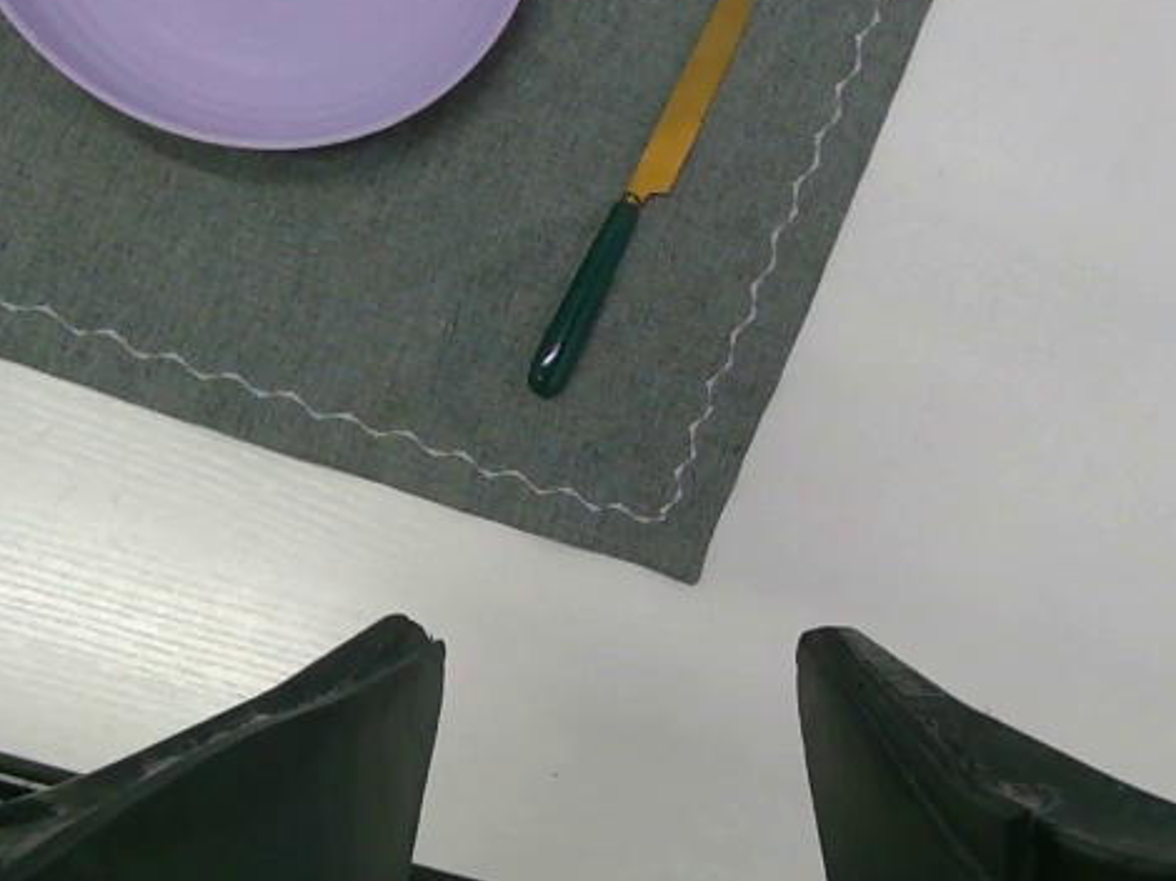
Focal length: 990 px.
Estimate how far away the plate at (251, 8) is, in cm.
32.7
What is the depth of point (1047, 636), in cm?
43.7
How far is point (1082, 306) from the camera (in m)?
0.432
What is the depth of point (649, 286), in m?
0.394
